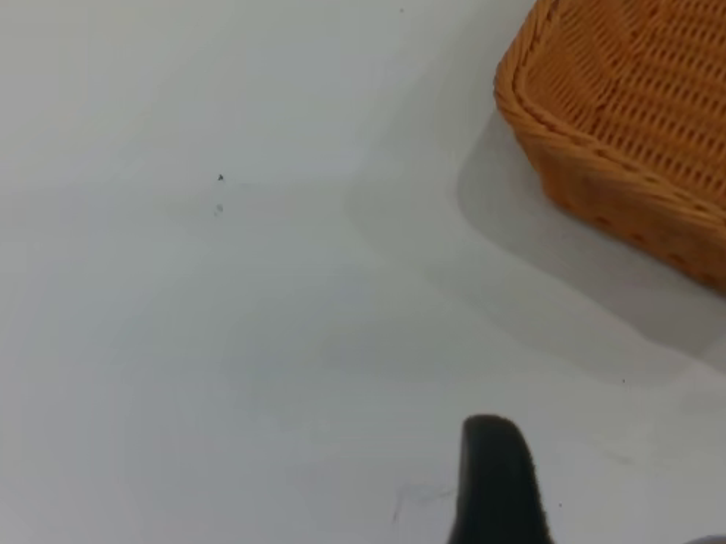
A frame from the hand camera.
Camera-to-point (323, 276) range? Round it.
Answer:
48 centimetres
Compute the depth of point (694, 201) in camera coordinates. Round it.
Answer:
38 centimetres
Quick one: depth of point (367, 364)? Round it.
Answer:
46 centimetres
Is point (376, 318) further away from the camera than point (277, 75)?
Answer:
no
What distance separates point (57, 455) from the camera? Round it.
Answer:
44 centimetres
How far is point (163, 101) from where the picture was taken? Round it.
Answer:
54 centimetres
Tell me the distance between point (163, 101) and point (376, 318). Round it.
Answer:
19 centimetres
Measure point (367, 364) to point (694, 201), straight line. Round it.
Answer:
17 centimetres
